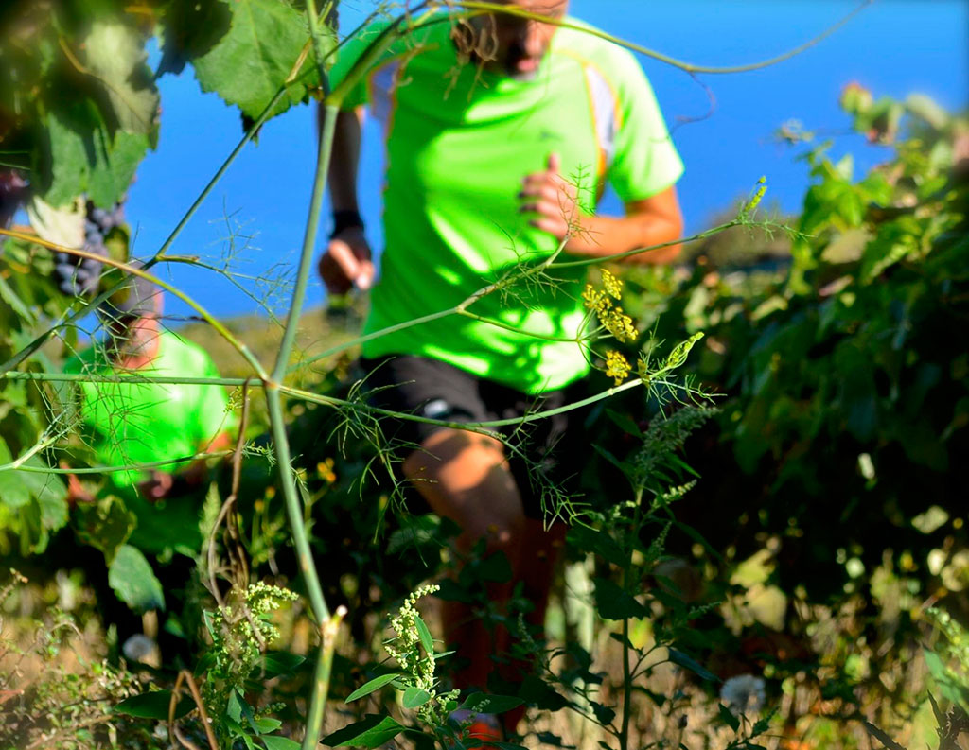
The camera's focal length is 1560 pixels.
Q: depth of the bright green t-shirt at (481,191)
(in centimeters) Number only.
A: 267.6
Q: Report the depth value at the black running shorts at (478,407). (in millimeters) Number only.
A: 2633
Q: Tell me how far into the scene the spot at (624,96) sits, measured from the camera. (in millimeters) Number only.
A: 2766
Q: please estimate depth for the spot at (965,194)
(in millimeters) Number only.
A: 2839
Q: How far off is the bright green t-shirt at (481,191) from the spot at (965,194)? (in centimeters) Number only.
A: 89.8
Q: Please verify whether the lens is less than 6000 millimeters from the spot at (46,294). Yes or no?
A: Yes
